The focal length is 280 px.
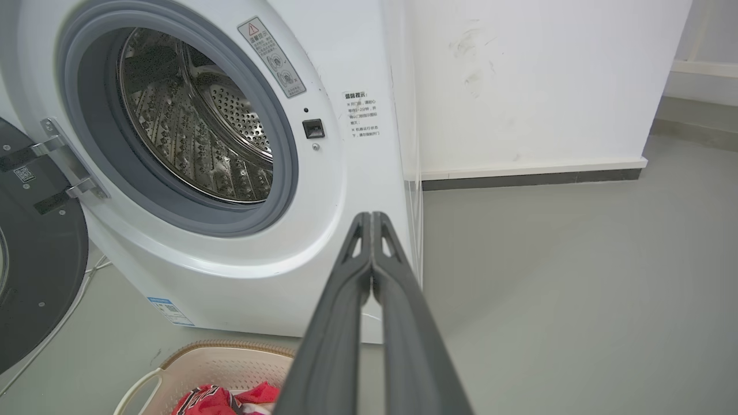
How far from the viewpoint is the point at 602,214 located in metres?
0.781

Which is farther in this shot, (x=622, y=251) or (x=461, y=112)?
(x=461, y=112)

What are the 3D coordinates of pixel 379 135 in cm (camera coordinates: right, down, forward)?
(1.3, -7.4, 30.4)

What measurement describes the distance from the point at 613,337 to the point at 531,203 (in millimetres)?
445

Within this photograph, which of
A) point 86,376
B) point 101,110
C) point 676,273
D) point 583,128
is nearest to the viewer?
point 101,110

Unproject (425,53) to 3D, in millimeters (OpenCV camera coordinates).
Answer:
(161, -417, 782)

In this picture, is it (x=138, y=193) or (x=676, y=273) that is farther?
(x=676, y=273)

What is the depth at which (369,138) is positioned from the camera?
1.009 feet

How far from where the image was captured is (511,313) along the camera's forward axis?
604mm

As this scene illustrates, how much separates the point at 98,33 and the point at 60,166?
249mm

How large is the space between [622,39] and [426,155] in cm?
58.2

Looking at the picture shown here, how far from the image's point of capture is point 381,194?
349 millimetres

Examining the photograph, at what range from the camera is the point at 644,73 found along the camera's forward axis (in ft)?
2.325

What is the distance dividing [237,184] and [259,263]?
33.2 centimetres

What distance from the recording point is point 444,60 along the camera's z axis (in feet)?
2.576

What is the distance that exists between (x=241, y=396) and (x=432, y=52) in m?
0.916

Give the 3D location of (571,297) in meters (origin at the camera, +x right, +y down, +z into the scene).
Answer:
(0.448, 0.206, 0.605)

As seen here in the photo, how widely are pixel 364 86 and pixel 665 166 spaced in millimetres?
1158

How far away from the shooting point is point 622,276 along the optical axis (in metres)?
0.616

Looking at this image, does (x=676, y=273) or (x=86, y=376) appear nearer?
(x=676, y=273)

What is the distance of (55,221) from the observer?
0.414 metres

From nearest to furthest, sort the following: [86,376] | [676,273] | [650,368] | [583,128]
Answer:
[650,368] < [676,273] < [86,376] < [583,128]

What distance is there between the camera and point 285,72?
0.985 ft
